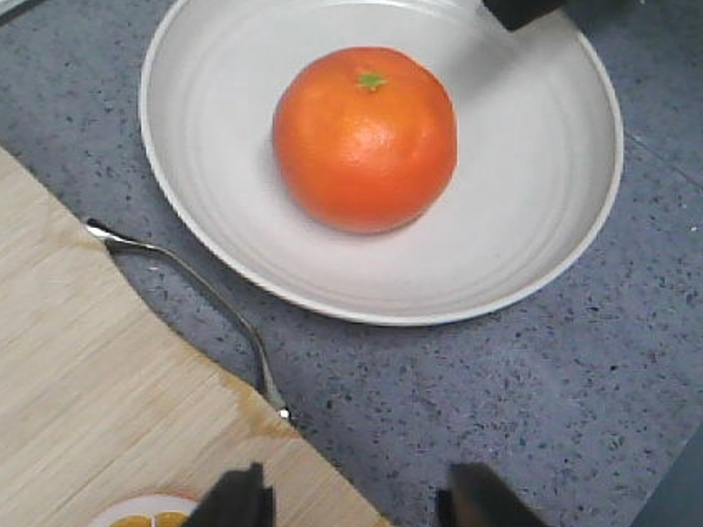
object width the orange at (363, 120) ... 7.0 cm
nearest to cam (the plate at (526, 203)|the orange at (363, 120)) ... the orange
